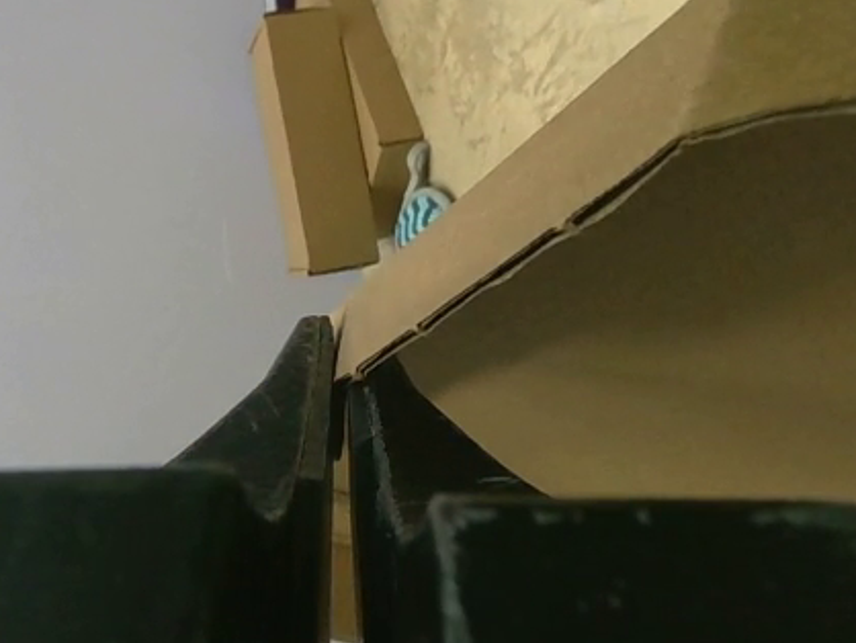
> Next: overall length of the cardboard at (x=304, y=91). (Unit: metres) Just the number.
0.177
